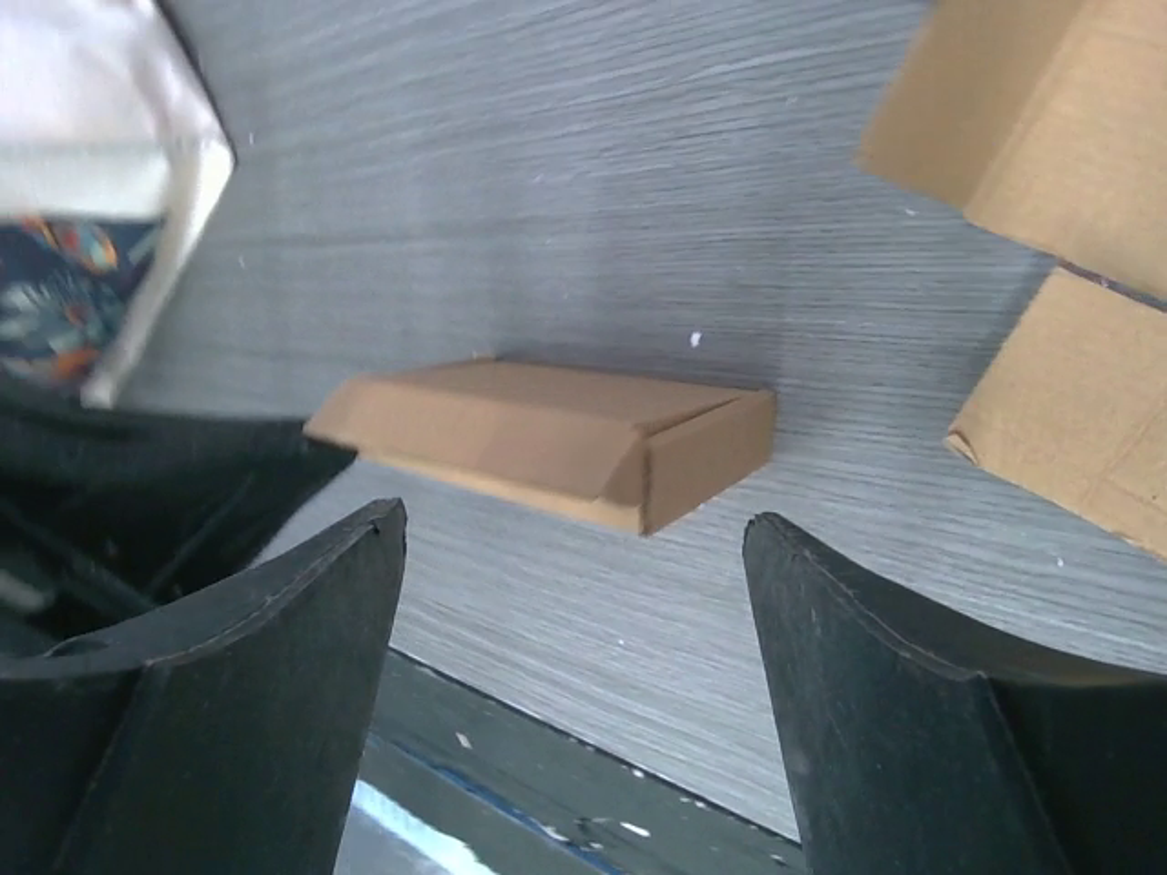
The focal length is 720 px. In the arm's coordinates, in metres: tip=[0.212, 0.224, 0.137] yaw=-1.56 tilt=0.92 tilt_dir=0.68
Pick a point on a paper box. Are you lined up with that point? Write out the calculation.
Paper box: at (1063, 418)
Spot straight below the gripper: (806, 435)
Gap right in the picture ≈ 0.073 m
Gap up in the picture ≈ 0.015 m
Picture right, in the arm's axes = (cos(yaw), sin(yaw)) = (cos(-1.56), sin(-1.56)) = (0.011, -1.000)
Picture up, in the arm's axes = (-sin(yaw), cos(yaw)) = (1.000, 0.011)
Move = gap right * picture right + gap up * picture up = 0.073 * (0.011, -1.000) + 0.015 * (1.000, 0.011) = (0.016, -0.073) m
New position = tip + move = (0.212, 0.224) + (0.016, -0.073) = (0.228, 0.151) m
Length of the move = sqrt(0.016^2 + (-0.073)^2) = 0.075 m
Lined up (within 0.02 m)? 0.075 >= 0.02, so no
